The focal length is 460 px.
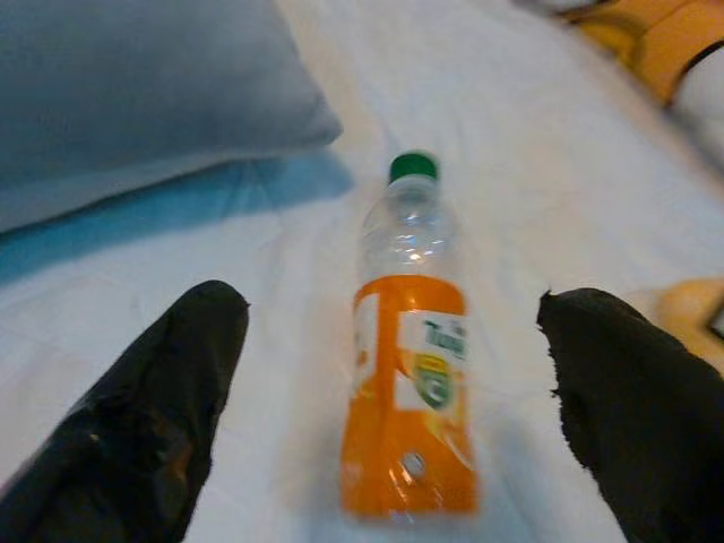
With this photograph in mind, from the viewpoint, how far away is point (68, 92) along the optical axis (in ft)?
0.62

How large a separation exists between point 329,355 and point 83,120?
157 millimetres

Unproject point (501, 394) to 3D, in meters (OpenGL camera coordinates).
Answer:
(0.073, -0.064, -0.237)

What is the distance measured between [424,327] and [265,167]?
167 millimetres

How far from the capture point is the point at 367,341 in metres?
0.20

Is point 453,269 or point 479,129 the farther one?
point 479,129

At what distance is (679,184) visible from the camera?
328 mm

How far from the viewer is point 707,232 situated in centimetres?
30.4

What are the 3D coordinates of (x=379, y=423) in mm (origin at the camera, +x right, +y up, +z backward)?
(7, -60, -180)

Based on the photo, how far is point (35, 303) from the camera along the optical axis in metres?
0.25

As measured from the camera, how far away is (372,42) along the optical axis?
0.41m

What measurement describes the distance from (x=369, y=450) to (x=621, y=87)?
0.35 metres

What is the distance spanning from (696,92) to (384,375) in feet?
1.02

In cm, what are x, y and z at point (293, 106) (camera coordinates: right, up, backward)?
(-3.5, 8.6, -24.4)

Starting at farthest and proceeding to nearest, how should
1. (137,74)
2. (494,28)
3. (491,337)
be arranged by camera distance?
(494,28) → (491,337) → (137,74)

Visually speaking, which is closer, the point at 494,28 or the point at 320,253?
the point at 320,253

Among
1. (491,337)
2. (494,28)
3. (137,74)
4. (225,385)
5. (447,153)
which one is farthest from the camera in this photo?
(494,28)

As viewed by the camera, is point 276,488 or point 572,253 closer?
point 276,488

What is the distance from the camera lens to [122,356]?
71 millimetres

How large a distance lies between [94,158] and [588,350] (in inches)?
8.45

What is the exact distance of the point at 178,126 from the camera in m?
0.22

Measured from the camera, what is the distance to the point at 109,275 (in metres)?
0.26

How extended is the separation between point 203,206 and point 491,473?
0.22m
